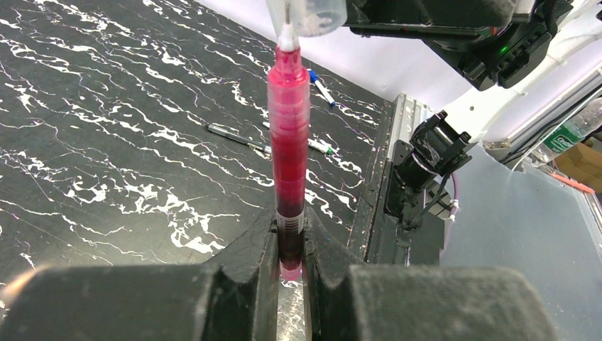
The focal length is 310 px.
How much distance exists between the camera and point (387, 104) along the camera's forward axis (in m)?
0.724

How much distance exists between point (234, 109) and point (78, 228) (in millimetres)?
298

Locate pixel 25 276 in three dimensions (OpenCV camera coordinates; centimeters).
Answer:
(-26.2, 10.0, 29.5)

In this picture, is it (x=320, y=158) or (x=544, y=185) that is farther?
(x=544, y=185)

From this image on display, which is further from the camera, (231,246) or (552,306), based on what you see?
(552,306)

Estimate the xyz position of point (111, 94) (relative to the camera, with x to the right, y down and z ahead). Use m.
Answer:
(-0.284, -0.122, 0.468)

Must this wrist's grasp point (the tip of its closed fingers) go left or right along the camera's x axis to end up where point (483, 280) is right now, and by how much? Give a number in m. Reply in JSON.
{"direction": "right", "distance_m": 0.023}

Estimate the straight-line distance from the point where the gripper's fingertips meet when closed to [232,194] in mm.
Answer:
296

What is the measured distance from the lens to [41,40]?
1.595ft

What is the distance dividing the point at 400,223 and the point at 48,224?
0.476m

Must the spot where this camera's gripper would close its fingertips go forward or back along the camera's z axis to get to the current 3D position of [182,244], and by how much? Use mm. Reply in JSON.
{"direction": "forward", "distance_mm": 216}

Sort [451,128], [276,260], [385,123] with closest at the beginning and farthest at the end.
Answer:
[276,260], [451,128], [385,123]

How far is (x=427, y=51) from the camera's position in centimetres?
68.2

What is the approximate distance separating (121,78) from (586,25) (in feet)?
2.050

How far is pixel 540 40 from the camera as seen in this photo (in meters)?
0.195

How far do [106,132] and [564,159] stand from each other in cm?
270.3

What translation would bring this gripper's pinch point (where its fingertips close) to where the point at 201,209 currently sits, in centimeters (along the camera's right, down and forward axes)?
(-12.1, 2.9, 25.3)

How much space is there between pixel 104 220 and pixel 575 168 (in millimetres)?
2777

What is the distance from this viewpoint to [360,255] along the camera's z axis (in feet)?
1.466

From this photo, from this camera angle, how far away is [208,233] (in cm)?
38.5

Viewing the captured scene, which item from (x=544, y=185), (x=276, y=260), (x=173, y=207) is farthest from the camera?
(x=544, y=185)

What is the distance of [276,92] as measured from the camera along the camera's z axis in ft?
0.232

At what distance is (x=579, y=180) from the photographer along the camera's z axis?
84.08 inches

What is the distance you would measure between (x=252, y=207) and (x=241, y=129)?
5.94 inches

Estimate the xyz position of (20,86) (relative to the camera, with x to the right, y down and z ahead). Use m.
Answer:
(-0.383, -0.121, 0.423)

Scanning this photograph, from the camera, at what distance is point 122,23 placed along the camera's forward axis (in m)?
0.583
